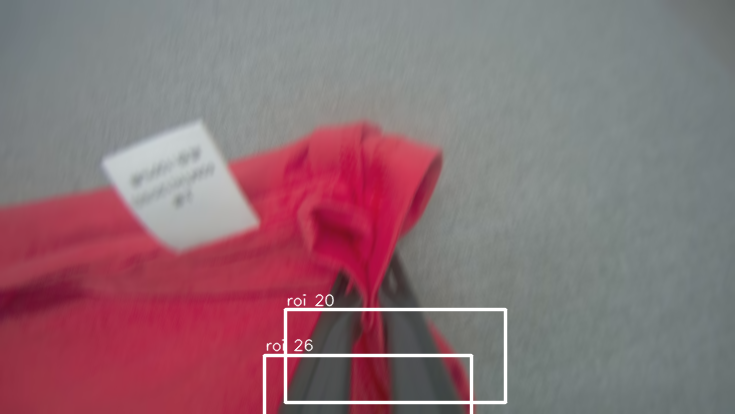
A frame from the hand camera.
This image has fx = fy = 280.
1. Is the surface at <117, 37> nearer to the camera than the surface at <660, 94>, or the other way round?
the surface at <660, 94>
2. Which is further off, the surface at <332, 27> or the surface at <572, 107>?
the surface at <332, 27>
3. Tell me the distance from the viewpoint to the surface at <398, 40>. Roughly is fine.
roughly 6in
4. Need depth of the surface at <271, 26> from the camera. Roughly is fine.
roughly 7in
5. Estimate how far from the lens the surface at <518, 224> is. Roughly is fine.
roughly 4in
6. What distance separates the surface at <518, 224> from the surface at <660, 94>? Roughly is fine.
roughly 4in
